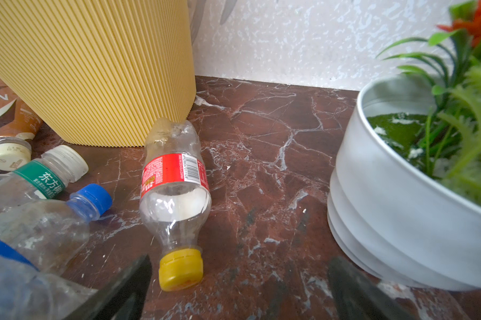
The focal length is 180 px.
If they were exactly equal in size, which would fill less of the frame: the fake plant near 403,207 or the red-labelled bottle near 176,191? Answer in JSON.

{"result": "the red-labelled bottle"}

In a depth visualization where nearer surfaces are drawn brighter, which would appear darker, the red-labelled bottle near 176,191 or the fake plant near 403,207? Answer in JSON.

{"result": "the red-labelled bottle"}

To have a horizontal scan of the image reach the red-labelled bottle near 176,191 only after the fake plant near 403,207, should it begin at the right or left edge? Answer in JSON.

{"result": "right"}

To slide the red-labelled bottle near 176,191 away from the fake plant near 403,207, which way should I push it, right or left, from the camera's view? Answer in JSON.

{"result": "left"}

